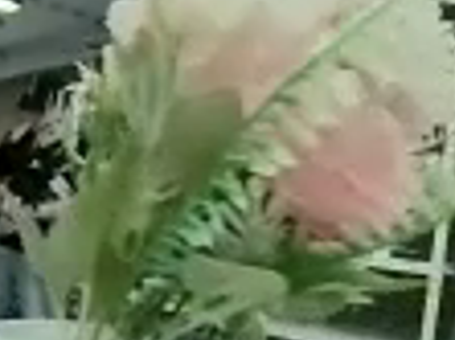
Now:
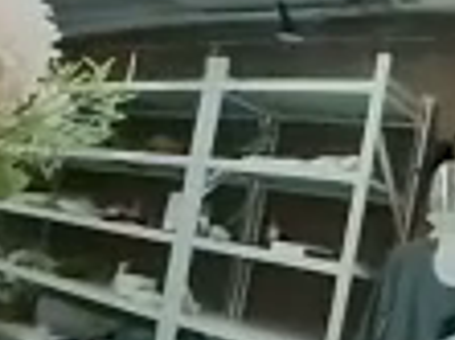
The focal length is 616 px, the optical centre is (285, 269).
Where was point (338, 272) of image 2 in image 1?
[429, 272]
